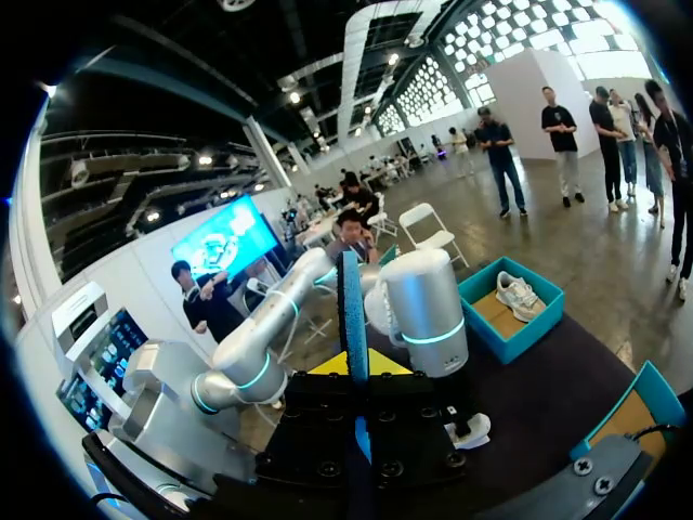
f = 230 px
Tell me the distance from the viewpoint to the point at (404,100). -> 6.48 m from the camera.
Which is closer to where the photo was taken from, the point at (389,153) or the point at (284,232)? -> The point at (284,232) is closer to the camera.
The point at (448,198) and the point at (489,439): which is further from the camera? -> Probably the point at (448,198).
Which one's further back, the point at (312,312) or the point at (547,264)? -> The point at (312,312), by depth.
